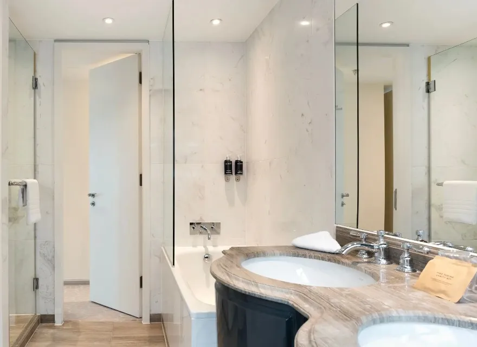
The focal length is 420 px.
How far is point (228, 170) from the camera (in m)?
3.51
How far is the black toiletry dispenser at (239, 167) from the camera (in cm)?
352.1
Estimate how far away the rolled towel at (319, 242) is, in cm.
170.4
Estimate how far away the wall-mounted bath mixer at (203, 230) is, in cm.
349.8
